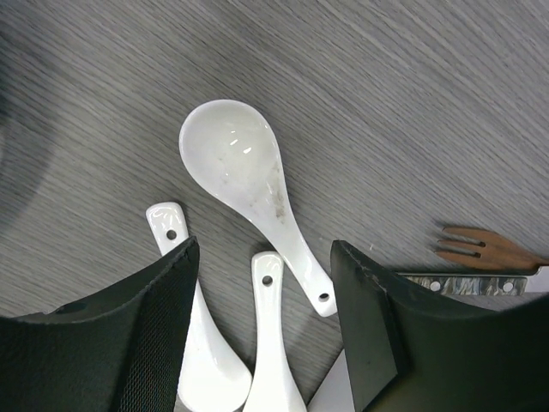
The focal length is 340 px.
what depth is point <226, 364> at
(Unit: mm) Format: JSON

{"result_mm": 188}

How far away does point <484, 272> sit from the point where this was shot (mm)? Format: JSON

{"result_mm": 204}

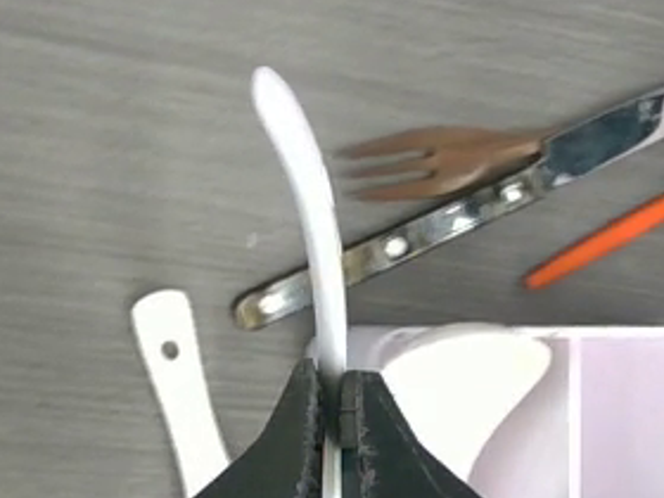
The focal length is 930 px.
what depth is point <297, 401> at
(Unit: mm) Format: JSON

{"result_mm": 127}

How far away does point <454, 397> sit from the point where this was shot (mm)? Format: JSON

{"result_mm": 235}

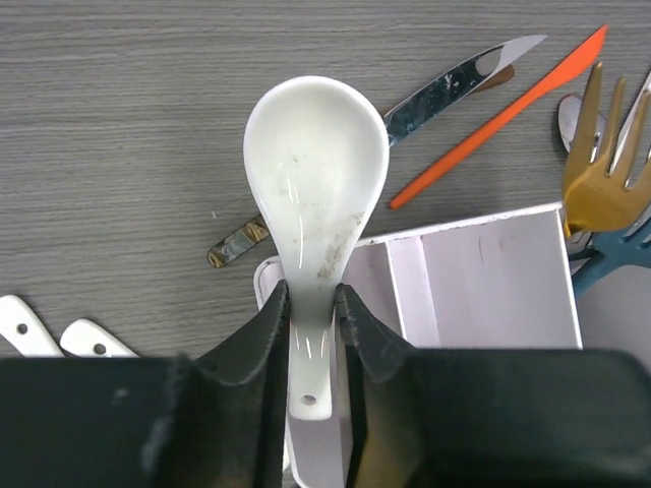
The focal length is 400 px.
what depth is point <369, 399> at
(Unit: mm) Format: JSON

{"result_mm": 59}

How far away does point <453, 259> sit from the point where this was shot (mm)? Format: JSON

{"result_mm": 200}

